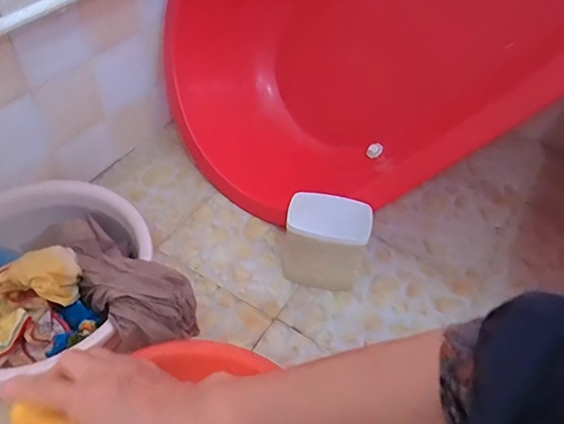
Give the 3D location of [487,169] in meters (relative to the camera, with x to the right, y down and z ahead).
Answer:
(0.474, -0.098, 1.138)

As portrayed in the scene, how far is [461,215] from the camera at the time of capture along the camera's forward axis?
1.120 m

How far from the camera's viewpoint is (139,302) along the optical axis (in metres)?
0.694

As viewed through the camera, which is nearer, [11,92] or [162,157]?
[11,92]

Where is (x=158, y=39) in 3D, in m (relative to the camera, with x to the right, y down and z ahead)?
(-0.263, -0.364, 1.001)

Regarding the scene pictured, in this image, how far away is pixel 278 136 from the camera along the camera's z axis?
1.068 metres

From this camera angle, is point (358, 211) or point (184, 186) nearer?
point (358, 211)

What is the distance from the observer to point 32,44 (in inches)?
32.10

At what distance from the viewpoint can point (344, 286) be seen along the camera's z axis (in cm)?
89.7

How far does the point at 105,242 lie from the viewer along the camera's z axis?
2.806 feet

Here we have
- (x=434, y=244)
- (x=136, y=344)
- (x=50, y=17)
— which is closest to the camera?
(x=136, y=344)

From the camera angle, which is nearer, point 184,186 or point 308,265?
point 308,265

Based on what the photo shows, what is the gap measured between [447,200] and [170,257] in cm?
65.7

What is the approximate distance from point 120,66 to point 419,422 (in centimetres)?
89.7

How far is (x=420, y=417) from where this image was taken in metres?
0.305

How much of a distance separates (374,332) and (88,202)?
0.576 meters

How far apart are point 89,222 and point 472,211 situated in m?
0.835

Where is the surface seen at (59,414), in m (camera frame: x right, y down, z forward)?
(-0.156, 0.142, 0.323)

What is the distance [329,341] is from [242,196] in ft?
1.242

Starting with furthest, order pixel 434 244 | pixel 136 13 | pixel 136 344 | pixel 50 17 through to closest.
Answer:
1. pixel 434 244
2. pixel 136 13
3. pixel 50 17
4. pixel 136 344

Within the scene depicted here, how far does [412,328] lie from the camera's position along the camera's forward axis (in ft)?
2.837

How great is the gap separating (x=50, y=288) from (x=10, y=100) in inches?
15.22

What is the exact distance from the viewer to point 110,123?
3.394 feet
